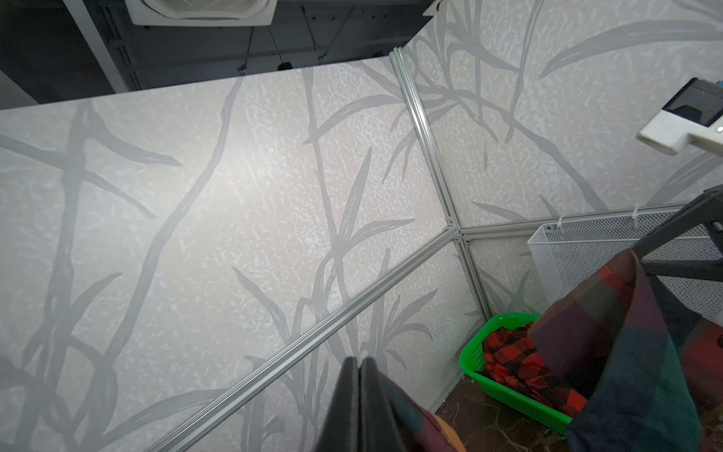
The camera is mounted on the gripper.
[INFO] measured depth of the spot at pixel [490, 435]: 61.7 cm
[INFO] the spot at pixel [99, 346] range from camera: 42.4 cm
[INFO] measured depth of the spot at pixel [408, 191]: 80.3 cm
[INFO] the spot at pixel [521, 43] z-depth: 57.1 cm
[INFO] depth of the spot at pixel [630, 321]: 22.1 cm
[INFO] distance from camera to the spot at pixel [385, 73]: 78.5 cm
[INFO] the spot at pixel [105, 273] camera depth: 43.4 cm
